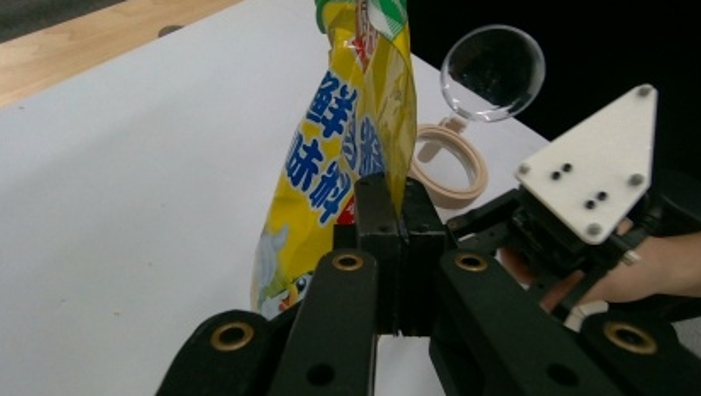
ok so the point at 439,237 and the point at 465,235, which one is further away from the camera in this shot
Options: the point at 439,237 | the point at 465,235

the point at 465,235

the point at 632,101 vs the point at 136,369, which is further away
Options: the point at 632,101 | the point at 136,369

the point at 136,369

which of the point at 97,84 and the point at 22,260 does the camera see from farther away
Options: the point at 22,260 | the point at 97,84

the point at 97,84

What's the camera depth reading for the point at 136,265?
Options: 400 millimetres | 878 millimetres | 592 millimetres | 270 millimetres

270 millimetres

